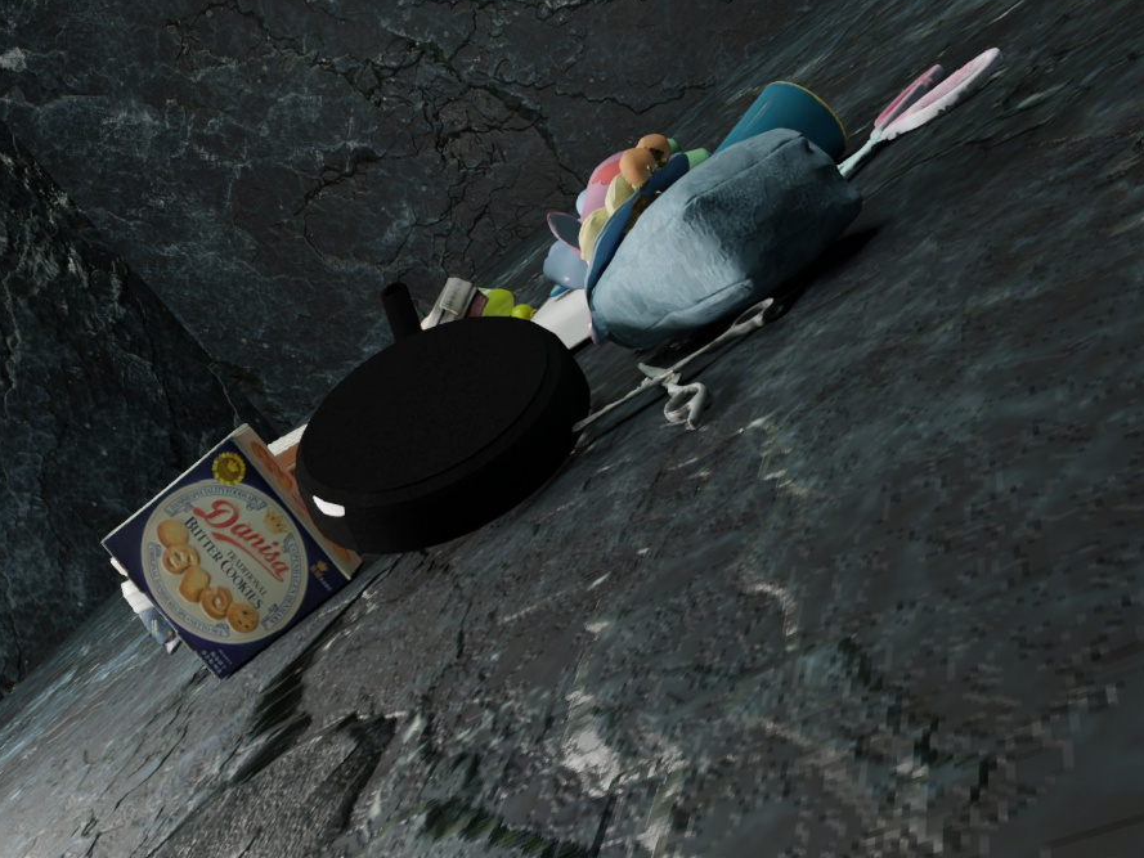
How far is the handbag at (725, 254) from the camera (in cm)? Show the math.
Edge pixels: (593, 327), (835, 164)
Physical span ≈ 17.6 cm
Apparent span = √((835 − 593)² + (327 − 164)²) = 292 px
Focal length ≈ 1180 px
Distance = focal length × physical span ÷ apparent span = 1180 × 17.6 ÷ 292 = 71.1 cm
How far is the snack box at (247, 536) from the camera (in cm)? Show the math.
Edge pixels: (154, 610), (299, 490)
Physical span ≈ 14.6 cm
Apparent span = √((299 − 154)² + (610 − 490)²) = 188 px
Distance = focal length × physical span ÷ apparent span = 1180 × 14.6 ÷ 188 = 91.6 cm
